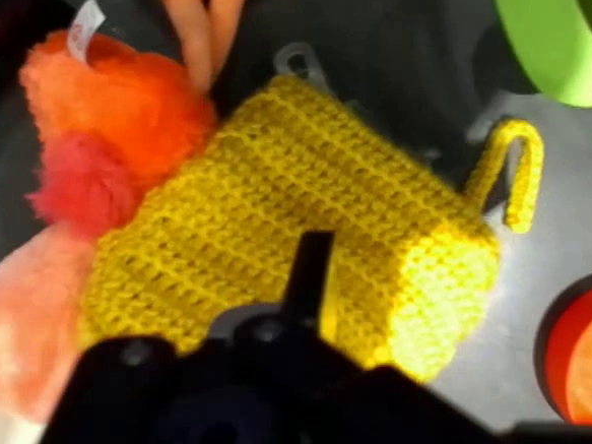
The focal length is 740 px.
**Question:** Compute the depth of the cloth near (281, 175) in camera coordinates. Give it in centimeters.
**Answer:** 30.6 centimeters.

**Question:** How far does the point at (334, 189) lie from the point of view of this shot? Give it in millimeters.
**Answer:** 301 millimeters.

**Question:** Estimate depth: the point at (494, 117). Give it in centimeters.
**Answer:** 38.3 centimeters.

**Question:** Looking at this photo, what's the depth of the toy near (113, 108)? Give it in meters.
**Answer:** 0.334 meters.

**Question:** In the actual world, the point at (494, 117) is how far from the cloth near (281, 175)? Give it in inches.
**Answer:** 5.5 inches.

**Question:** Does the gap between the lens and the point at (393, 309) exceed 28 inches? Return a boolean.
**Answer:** False

